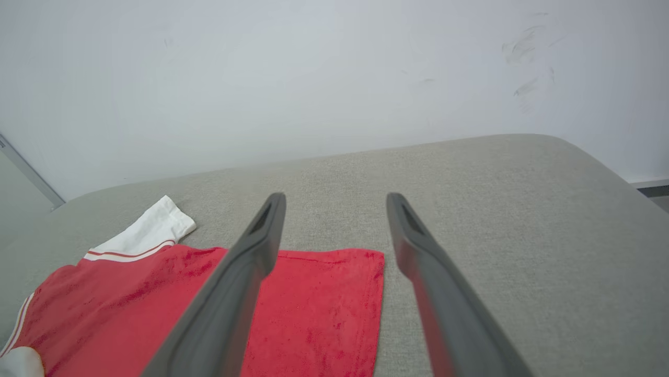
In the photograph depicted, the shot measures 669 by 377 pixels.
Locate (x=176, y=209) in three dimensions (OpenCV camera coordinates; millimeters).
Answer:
(-260, 41, 419)

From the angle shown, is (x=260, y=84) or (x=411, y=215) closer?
(x=411, y=215)

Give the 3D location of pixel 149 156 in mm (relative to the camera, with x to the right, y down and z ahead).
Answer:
(-537, -82, 734)

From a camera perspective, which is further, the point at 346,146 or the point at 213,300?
the point at 346,146

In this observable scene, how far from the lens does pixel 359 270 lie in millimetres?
257

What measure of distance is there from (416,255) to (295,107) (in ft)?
1.94

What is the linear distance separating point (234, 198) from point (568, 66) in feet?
2.36

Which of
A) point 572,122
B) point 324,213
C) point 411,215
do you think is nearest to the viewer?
point 411,215

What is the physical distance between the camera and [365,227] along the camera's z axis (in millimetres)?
312

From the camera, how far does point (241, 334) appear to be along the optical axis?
0.06 metres

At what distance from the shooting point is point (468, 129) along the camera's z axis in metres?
0.61

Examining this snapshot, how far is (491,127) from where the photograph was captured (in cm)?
60.5

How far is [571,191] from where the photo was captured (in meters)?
0.31

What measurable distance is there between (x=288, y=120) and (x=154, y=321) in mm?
490

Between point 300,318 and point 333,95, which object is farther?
point 333,95

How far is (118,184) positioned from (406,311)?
96.8 centimetres

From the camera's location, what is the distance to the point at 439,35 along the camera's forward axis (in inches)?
20.12

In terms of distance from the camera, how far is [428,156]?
43.1 centimetres

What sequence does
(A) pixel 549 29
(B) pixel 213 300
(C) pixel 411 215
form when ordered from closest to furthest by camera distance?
1. (B) pixel 213 300
2. (C) pixel 411 215
3. (A) pixel 549 29

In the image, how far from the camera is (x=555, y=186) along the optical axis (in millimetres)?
318

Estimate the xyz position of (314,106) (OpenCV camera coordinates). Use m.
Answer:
(-0.045, -0.188, 0.611)

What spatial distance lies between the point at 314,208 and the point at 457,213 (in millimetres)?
183

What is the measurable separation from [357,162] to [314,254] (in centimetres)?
22.2
